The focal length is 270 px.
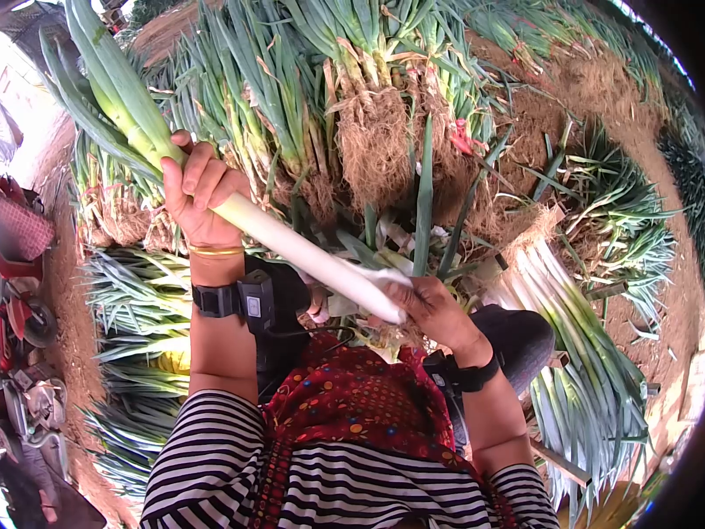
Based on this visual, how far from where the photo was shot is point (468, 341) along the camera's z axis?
0.280m

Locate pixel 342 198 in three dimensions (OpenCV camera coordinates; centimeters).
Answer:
(-2.9, -20.2, 80.7)

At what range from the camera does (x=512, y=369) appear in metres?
0.371

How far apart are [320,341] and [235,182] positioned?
1.393ft

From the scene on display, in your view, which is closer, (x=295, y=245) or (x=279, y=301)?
(x=295, y=245)

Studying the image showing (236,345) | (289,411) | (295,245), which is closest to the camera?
(295,245)

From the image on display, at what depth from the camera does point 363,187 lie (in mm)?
687

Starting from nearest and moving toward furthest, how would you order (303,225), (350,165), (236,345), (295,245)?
(295,245) < (236,345) < (350,165) < (303,225)

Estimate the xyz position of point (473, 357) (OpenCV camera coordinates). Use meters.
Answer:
(0.144, 0.108, 0.280)

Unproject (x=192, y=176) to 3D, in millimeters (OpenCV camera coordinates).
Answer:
(-135, -76, 193)

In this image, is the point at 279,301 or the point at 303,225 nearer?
the point at 279,301

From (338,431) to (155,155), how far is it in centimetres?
33.8

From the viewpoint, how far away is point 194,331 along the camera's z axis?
10.78 inches

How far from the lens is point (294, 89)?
0.668m

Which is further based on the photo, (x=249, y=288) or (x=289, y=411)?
(x=289, y=411)

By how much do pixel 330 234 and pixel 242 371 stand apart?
1.845 ft

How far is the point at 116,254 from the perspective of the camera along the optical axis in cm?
88.0

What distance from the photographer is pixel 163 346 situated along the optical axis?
87.4 centimetres

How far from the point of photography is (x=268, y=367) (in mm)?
431

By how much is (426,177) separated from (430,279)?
41.8 centimetres

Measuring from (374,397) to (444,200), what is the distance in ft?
1.836

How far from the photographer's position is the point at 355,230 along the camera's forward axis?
0.829m

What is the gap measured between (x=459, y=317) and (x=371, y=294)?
0.339 feet
